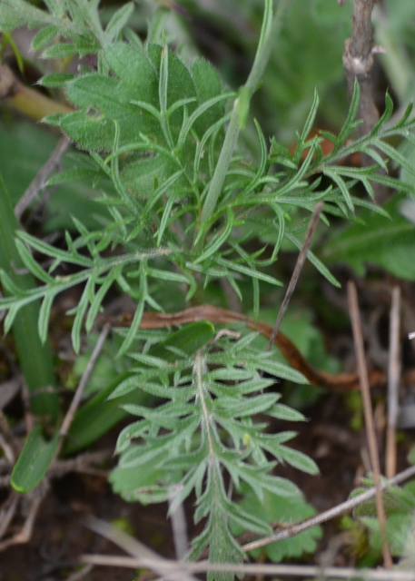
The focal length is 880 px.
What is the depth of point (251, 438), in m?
0.162
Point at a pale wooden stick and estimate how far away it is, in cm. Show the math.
Pixel: (369, 417)
Opposite edges: (350, 280), (388, 566)
Size in pixels = √((388 − 350)² + (566 − 280)²) = 289 px
Real size ≈ 5.5 cm
Distance = focal length × real size ÷ size in pixels = 880 × 5.5 ÷ 289 = 16.7 cm
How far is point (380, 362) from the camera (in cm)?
21.5
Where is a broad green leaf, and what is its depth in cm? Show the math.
Pixel: (34, 460)
Opposite edges: (17, 491), (56, 432)
Size in pixels = √((56 − 17)² + (491 − 432)²) = 71 px
Real size ≈ 1.4 cm
Distance = focal length × real size ÷ size in pixels = 880 × 1.4 ÷ 71 = 17.4 cm
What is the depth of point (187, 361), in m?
0.171
